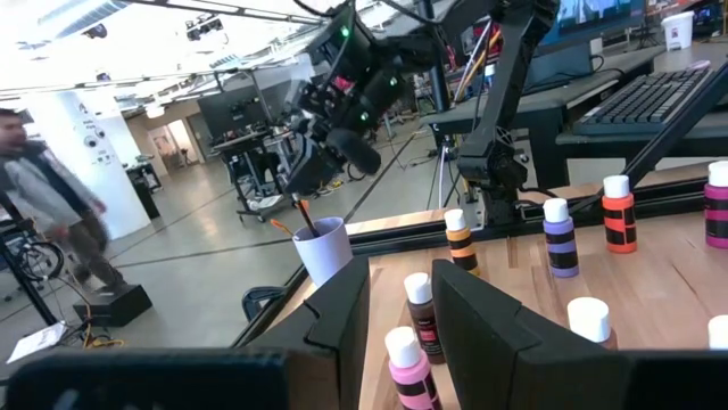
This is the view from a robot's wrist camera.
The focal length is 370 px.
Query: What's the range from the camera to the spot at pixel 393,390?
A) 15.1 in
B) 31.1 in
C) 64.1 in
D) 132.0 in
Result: A
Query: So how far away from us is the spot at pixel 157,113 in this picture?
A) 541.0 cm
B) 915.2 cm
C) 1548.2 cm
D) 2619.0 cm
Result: A
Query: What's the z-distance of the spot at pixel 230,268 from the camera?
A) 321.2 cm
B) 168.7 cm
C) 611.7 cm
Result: A
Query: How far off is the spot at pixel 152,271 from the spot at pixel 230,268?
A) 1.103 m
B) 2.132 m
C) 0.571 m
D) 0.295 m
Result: A
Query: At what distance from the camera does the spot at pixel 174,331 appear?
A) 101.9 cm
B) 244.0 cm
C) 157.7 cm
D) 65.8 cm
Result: B
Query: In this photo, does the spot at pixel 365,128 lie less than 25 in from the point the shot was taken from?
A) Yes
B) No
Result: A
